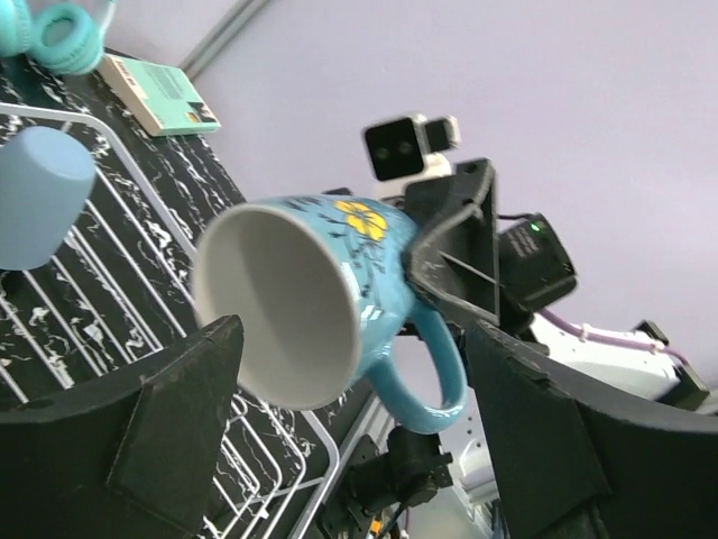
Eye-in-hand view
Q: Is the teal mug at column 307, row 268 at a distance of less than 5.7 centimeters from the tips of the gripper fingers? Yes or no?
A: yes
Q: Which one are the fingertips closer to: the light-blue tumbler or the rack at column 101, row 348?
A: the light-blue tumbler
